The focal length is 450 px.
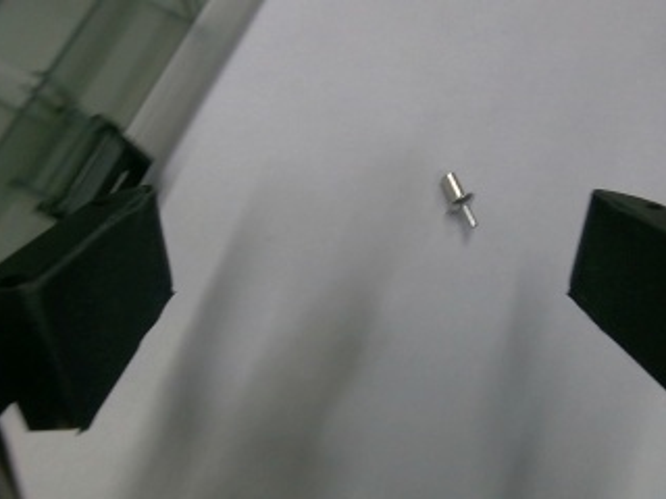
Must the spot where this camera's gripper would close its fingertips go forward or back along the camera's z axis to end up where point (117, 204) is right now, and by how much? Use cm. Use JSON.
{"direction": "back", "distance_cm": 2.7}

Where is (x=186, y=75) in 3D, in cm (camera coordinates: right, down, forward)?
(-4.5, -5.4, 14.0)

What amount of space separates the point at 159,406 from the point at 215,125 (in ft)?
0.274

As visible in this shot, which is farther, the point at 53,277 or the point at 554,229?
the point at 554,229

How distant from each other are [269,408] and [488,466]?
6.8 cm

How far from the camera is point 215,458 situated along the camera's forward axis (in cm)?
12.6

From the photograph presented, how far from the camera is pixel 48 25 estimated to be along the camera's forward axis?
0.453ft

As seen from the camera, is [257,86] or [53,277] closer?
[53,277]

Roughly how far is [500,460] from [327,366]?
0.060 m

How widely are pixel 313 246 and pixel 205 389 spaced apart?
0.168 feet

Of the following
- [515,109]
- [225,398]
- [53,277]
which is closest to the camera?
[53,277]

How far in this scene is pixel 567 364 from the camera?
0.461ft

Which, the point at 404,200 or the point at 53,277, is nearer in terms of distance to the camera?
the point at 53,277

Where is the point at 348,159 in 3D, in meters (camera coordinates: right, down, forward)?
(0.005, -0.029, 0.142)

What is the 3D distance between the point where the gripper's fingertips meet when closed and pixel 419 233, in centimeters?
3.9

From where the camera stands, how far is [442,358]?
13.7 cm

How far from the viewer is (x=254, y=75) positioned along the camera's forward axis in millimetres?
143

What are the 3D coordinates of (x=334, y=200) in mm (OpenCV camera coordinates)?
(0, -15, 140)

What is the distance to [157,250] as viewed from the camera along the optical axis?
8.5 cm

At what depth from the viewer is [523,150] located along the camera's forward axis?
5.89 inches

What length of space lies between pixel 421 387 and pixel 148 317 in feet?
0.277

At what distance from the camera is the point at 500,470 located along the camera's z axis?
0.134 metres

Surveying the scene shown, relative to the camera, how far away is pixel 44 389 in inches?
2.44

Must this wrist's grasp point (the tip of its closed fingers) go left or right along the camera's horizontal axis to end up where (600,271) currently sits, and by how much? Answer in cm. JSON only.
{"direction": "right", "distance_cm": 4.3}

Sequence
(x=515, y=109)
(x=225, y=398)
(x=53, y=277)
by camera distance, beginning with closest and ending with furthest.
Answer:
(x=53, y=277), (x=225, y=398), (x=515, y=109)

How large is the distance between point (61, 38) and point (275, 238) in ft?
0.292

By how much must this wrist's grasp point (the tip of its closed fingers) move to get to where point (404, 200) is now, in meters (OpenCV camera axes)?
(0.015, -0.011, 0.035)
